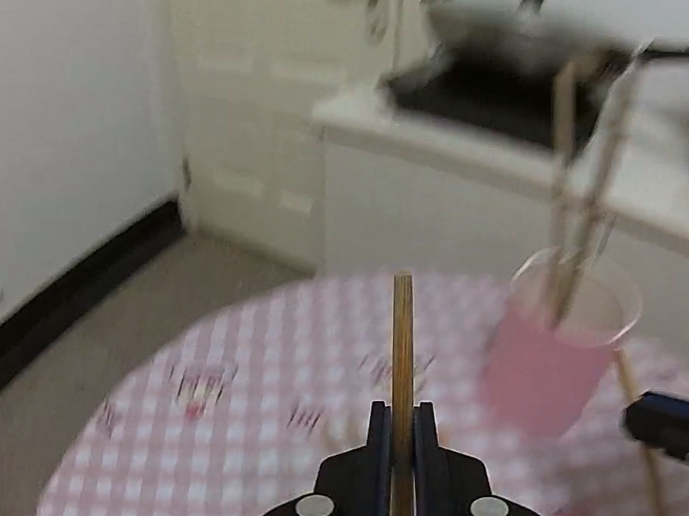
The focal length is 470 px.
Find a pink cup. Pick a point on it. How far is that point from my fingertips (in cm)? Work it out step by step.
Where the fingertips would meet: pixel (403, 423), depth ≈ 13.1 cm
Pink cup: pixel (541, 371), depth ≈ 27.2 cm
Forward = object depth − fingertip depth = 27.2 − 13.1 = 14.1 cm
Right of the fingertips ≈ 8.2 cm
Down from the fingertips ≈ 0.8 cm
Straight-line distance = √(forward² + right² + down²) = √(14.1² + 8.2² + 0.8²) = 16.3 cm
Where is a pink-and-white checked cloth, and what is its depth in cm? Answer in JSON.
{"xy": [227, 423], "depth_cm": 31.0}
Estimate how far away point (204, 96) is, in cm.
128.6
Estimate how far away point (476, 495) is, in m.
0.087
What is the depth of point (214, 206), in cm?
156.7
